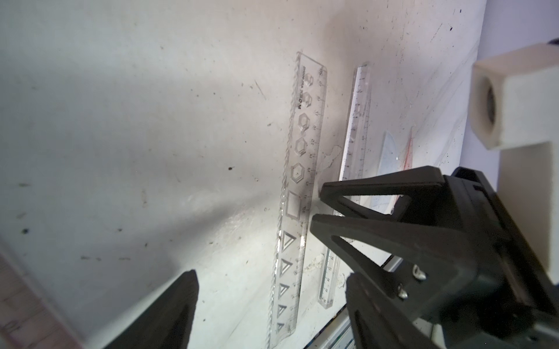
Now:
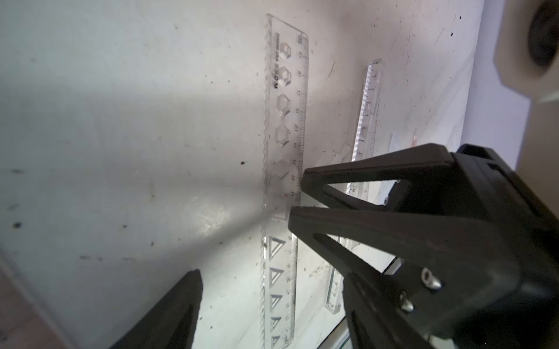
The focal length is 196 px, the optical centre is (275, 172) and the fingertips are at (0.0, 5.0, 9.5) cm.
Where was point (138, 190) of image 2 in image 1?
[131, 198]
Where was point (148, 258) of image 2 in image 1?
[142, 258]
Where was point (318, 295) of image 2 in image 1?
[311, 290]
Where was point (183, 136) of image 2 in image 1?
[173, 146]
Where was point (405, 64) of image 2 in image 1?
[399, 63]
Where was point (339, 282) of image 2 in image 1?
[332, 278]
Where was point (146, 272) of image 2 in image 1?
[141, 270]
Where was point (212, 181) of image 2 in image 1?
[201, 187]
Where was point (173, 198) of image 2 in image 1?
[164, 203]
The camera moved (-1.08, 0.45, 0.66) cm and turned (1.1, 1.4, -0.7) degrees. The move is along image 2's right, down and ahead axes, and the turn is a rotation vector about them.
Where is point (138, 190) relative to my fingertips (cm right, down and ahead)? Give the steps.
Same point in image 1: (131, 198)
Lens distortion: small
Without the rotation = (131, 198) rotated by (-1.1, -1.4, 0.7) degrees = (123, 201)
Disparity in x = 123 - 138 = -15 px
Pixels from centre = 123 - 275 = -152 px
Depth = (focal length * move right - pixels from centre * move ahead) / disparity = (196 * (-1.08) - (-152) * 0.66) / (-15) = (-211.68 - (-100.32)) / (-15) = -111.36 / (-15) = 7.4 cm
Right of the camera = (x - centre x) * depth / focal length = (138 - 275) * 7.4 / 196 = -5.2 cm
Down from the camera = (y - centre y) * depth / focal length = (190 - 172) * 7.4 / 196 = 0.7 cm
From the fingertips = (right, down, depth) - fingertips = (-5.2, 0.7, 7.4) - (0.0, 5.0, 9.5) = (-5.2, -4.3, -2.1) cm
Between the fingers? no
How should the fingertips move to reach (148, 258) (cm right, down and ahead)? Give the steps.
Same point in image 1: (142, 258)
Lens distortion: small
Without the rotation = (142, 258) rotated by (-1.1, -1.4, 0.7) degrees = (133, 262)
Disparity in x = 133 - 148 = -15 px
Pixels from centre = 133 - 275 = -142 px
Depth = (focal length * move right - pixels from centre * move ahead) / disparity = (196 * (-1.08) - (-142) * 0.66) / (-15) = (-211.68 - (-93.72)) / (-15) = -117.96 / (-15) = 7.9 cm
Right of the camera: about -5.1 cm
Down from the camera: about 3.3 cm
From the fingertips = (right, down, depth) - fingertips = (-5.1, 3.3, 7.9) - (0.0, 5.0, 9.5) = (-5.1, -1.7, -1.6) cm
Between the fingers? no
